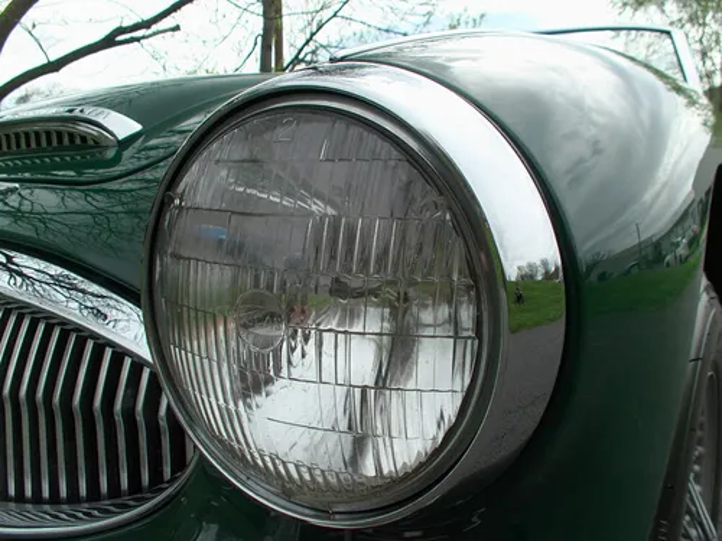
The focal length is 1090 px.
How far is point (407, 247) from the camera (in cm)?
44.6
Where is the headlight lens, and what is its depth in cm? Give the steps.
Pixel: (316, 309)
Endpoints: (267, 113), (363, 508)
Size in the image = √((363 - 267)² + (508 - 113)²) = 406 px
Real size ≈ 17.3 cm
Depth = focal length × real size / size in the image = 1090 × 17.3 / 406 = 46.4 cm
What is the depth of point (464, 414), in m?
0.436
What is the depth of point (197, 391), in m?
0.498
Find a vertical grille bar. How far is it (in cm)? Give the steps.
Pixel: (28, 413)
Endpoints: (25, 496), (41, 322)
Size in the image = √((41 - 25)² + (496 - 322)²) = 175 px
Real size ≈ 10.0 cm
Depth = focal length × real size / size in the image = 1090 × 10.0 / 175 = 62.3 cm
